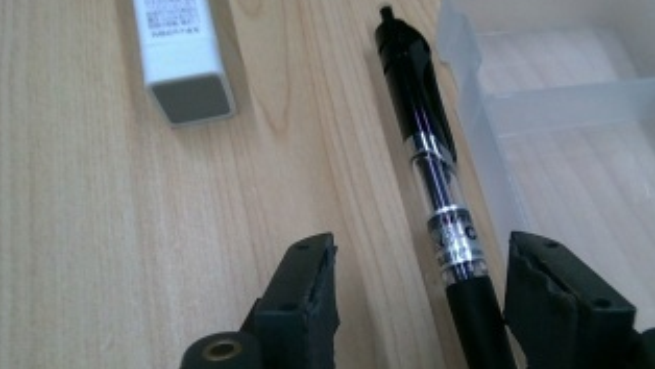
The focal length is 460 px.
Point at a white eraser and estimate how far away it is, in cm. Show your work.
Pixel: (186, 74)
Edges: (142, 59), (217, 44)
Apparent span = √((217 - 142)² + (59 - 44)²) = 76 px
True span ≈ 1.9 cm
Distance from the camera = focal length · true span / apparent span = 460 · 1.9 / 76 = 11.5 cm
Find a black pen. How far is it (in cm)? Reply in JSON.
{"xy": [403, 48], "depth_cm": 12.1}
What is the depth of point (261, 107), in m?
0.135
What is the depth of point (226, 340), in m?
0.067
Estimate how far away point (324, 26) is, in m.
0.149
